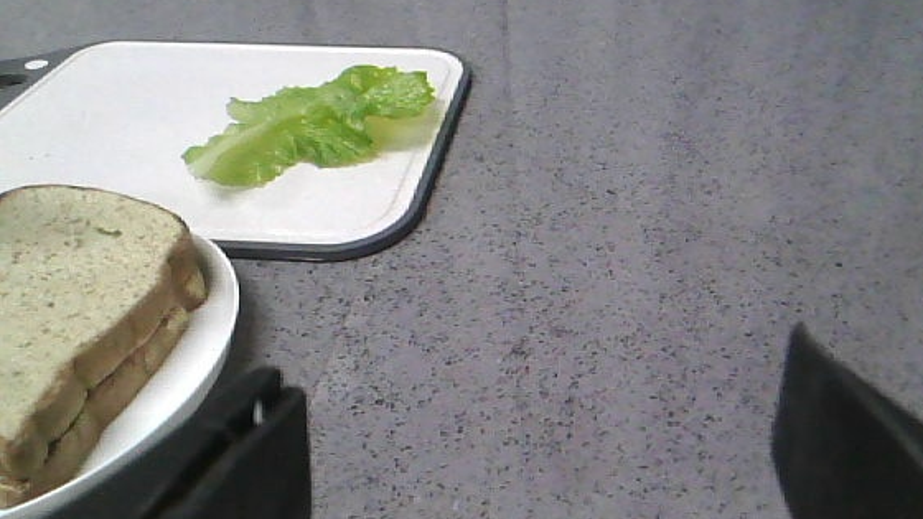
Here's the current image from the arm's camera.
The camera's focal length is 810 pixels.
Q1. If you had to nudge the lettuce into the gripper's reach, which direction, left or right, in the camera frame would you nudge it?
A1. right

Q2. Relative to the lettuce, is the camera's pointing error a leftward one?
A2. no

Q3. Where should a highlight box go to cover the plate at (182, 383), right or left?
A3. left

